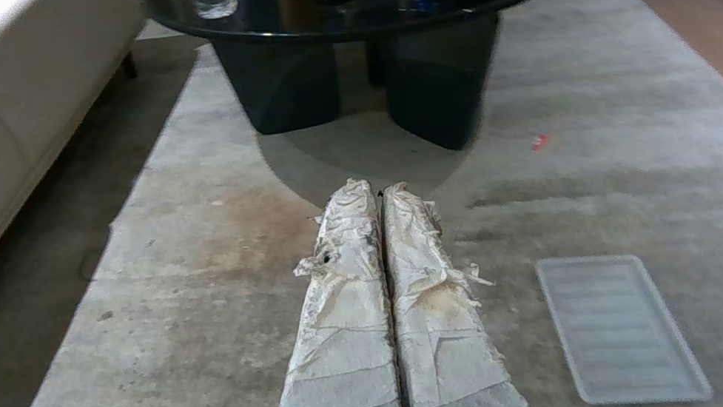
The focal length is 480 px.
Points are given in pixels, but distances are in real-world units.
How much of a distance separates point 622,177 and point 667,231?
163 mm

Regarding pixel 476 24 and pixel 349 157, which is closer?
pixel 476 24

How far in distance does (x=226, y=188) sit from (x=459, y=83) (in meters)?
0.594

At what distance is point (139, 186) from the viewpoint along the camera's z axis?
1191mm

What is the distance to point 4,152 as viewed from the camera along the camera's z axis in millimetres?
915

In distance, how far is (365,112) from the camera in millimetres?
1334

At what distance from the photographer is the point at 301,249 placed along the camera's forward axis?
0.980m

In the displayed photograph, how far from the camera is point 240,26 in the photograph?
0.760m

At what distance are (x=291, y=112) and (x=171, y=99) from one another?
49.6 cm

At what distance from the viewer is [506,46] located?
1.540 metres

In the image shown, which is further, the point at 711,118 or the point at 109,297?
the point at 711,118

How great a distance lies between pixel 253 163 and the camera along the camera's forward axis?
122.2 centimetres

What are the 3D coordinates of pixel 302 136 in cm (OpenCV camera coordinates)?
(-16.5, -17.9, 128.5)

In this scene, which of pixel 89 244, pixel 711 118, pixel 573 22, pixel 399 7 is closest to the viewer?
pixel 399 7

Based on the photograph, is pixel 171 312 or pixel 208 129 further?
pixel 208 129

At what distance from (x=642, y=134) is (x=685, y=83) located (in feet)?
0.930

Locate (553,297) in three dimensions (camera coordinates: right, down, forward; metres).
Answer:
(0.337, 0.168, 0.851)

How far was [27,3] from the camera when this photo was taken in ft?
3.331

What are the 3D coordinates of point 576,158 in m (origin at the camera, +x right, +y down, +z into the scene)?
(0.490, -0.102, 1.126)

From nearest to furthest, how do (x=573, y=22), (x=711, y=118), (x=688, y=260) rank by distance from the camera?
(x=688, y=260) → (x=711, y=118) → (x=573, y=22)

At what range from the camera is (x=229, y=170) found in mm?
1205

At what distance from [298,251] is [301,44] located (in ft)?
1.399

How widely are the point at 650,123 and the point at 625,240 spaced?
42.0 cm
